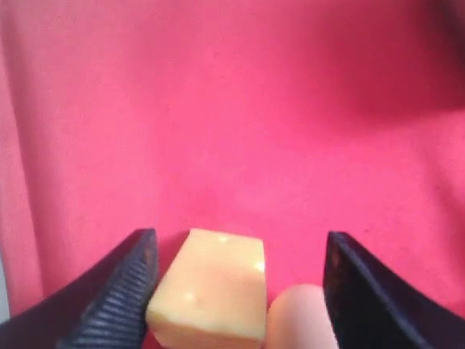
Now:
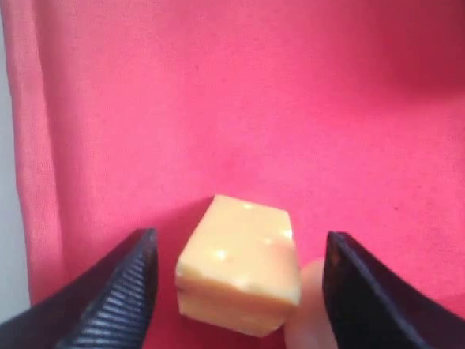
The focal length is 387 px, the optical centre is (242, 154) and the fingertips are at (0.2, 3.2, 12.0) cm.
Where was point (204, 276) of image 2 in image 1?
[174, 319]
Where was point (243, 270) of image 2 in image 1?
[213, 309]
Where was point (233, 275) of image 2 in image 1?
[201, 316]
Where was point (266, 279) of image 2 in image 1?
[235, 316]
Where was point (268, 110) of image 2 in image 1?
[238, 144]
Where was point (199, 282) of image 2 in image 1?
[169, 324]
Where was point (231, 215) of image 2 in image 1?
[206, 249]
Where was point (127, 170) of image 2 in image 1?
[103, 212]
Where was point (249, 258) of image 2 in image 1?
[218, 297]
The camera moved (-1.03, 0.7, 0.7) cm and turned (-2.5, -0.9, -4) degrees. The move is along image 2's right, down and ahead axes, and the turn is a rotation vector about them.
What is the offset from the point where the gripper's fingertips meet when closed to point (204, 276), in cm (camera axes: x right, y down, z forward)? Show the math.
Same point in image 1: (174, 319)
Lens distortion: small
With the camera's turn undone = (174, 319) rotated by (2.5, 0.9, 4) degrees = (171, 294)
Shift in x = 171 - 204 = -33 px
Pixels from centre = 171 - 242 = -71 px
Depth = (focal length * move right - pixels from centre * move ahead) / shift = (387 * (-1.03) - (-71) * 0.7) / (-33) = (-398.61 - (-49.7)) / (-33) = -348.91 / (-33) = 10.6 cm
Right of the camera = (x - centre x) * depth / focal length = (204 - 242) * 10.6 / 387 = -1.0 cm
Down from the camera = (y - centre y) * depth / focal length = (276 - 154) * 10.6 / 387 = 3.3 cm
Offset = (right, down, depth) - fingertips = (-1.0, 3.3, 10.6) - (0.2, 3.2, 12.0) = (-1.2, 0.1, -1.4) cm
Would closing now pinch that exact spot? yes
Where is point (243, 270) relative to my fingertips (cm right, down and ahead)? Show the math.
Same point in image 1: (213, 309)
Lens distortion: small
With the camera's turn undone = (213, 309) rotated by (2.5, 0.9, 4) degrees = (210, 287)
Shift in x = 210 - 243 = -33 px
Pixels from centre = 210 - 242 = -32 px
Depth = (focal length * move right - pixels from centre * move ahead) / shift = (387 * (-1.03) - (-32) * 0.7) / (-33) = (-398.61 - (-22.4)) / (-33) = -376.21 / (-33) = 11.4 cm
Right of the camera = (x - centre x) * depth / focal length = (243 - 242) * 11.4 / 387 = 0.0 cm
Down from the camera = (y - centre y) * depth / focal length = (270 - 154) * 11.4 / 387 = 3.4 cm
Offset = (right, down, depth) - fingertips = (0.0, 3.4, 11.4) - (0.2, 3.2, 12.0) = (-0.2, 0.2, -0.6) cm
Would closing now pinch that exact spot? yes
